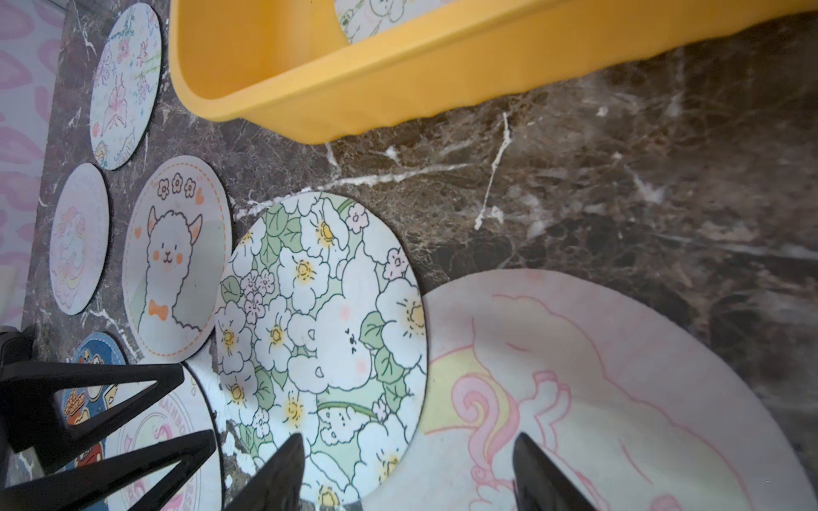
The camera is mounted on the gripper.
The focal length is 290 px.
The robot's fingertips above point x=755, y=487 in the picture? yes
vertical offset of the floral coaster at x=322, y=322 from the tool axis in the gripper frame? down: 2.9 centimetres
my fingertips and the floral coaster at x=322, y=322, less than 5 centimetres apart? no
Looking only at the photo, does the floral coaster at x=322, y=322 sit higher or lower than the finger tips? higher
